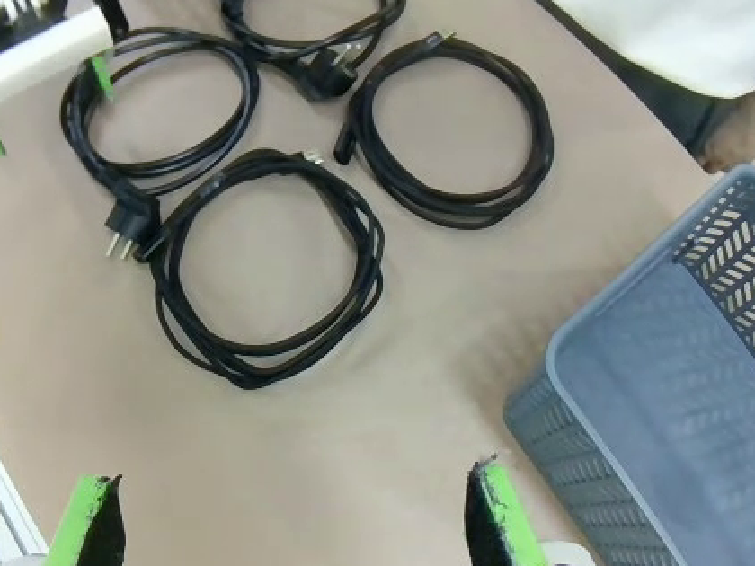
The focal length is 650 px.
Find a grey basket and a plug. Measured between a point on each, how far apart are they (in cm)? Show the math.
Grey basket: pixel (687, 417), depth: about 40.8 cm
Plug: pixel (135, 216), depth: about 44.3 cm
Offset across the image: about 42.3 cm
Depth offset = 44.3 - 40.8 = 3.5 cm
Total distance = sqrt(offset across the image^2 + depth offset^2) = sqrt(42.3^2 + 3.5^2) = 42.4 cm
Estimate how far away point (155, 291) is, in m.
0.46
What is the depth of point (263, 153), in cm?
48.2
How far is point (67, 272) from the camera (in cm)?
47.1
